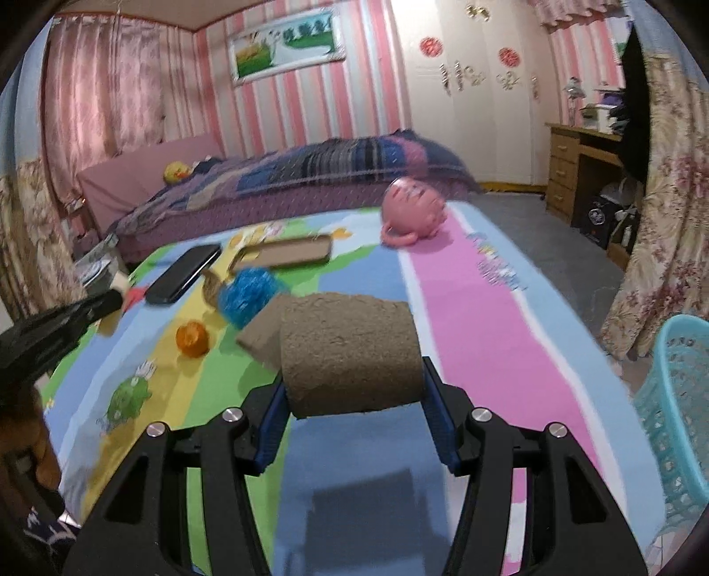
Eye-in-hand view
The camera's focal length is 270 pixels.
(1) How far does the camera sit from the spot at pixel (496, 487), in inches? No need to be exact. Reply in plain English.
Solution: The spot at pixel (496, 487) lies at roughly 2 in from the camera.
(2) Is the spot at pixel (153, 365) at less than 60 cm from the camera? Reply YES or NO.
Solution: YES
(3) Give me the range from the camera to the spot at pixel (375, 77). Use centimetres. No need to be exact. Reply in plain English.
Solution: The distance between the lens and the spot at pixel (375, 77) is 226 cm.
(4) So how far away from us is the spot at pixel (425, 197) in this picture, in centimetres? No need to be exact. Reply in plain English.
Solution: The distance between the lens and the spot at pixel (425, 197) is 34 cm.
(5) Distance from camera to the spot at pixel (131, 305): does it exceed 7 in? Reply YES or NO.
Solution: YES
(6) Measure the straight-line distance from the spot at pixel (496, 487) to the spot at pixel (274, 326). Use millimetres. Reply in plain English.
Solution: A straight line from the spot at pixel (496, 487) to the spot at pixel (274, 326) would be 176 mm long.
